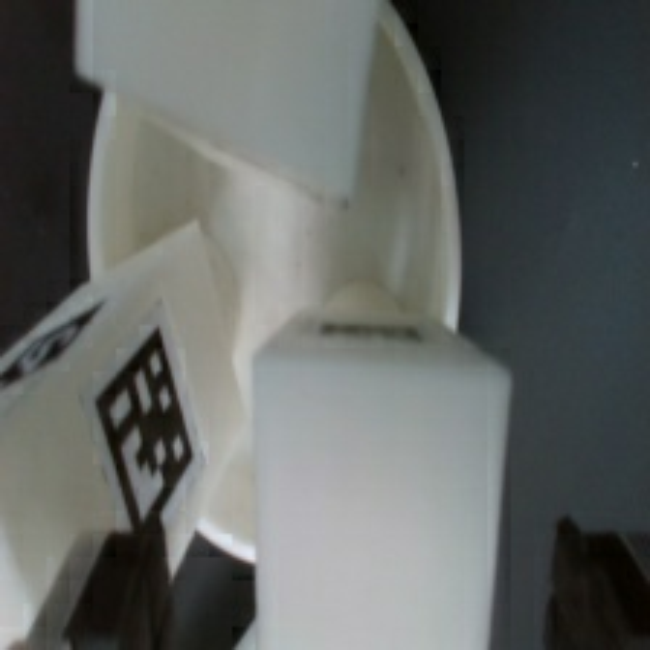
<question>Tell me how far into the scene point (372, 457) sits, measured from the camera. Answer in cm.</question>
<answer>The camera is 6.2 cm from point (372, 457).</answer>
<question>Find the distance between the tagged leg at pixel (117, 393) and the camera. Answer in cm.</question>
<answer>The camera is 9.3 cm from the tagged leg at pixel (117, 393).</answer>
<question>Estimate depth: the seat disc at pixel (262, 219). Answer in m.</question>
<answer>The camera is 0.150 m from the seat disc at pixel (262, 219).</answer>
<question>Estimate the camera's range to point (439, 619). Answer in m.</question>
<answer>I'd say 0.067 m.</answer>
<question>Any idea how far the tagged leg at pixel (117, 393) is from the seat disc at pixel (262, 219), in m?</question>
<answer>I'd say 0.067 m.</answer>
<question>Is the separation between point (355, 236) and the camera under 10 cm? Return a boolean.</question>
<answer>False</answer>
